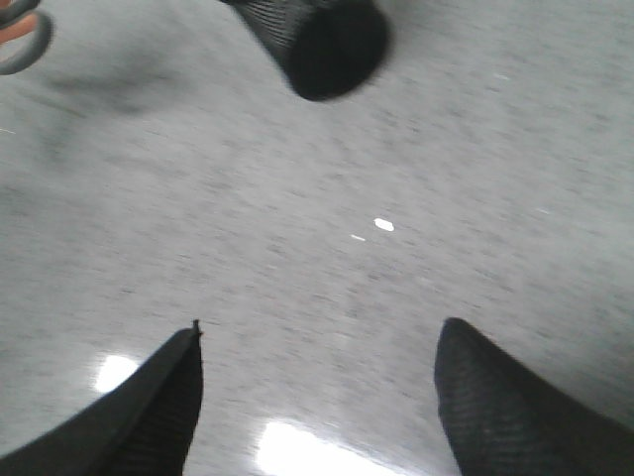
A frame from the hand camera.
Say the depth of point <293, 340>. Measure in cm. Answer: 27.9 cm
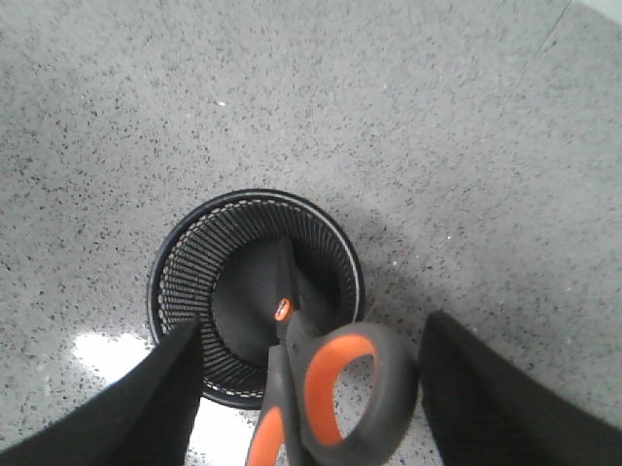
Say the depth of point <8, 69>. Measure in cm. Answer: 32.1 cm
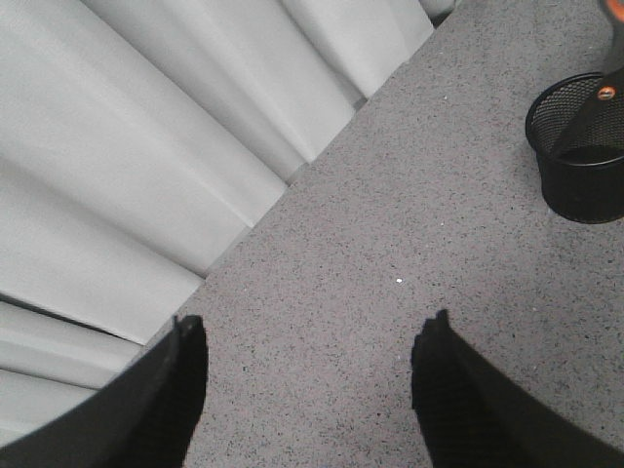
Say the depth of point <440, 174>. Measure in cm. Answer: 51.5 cm
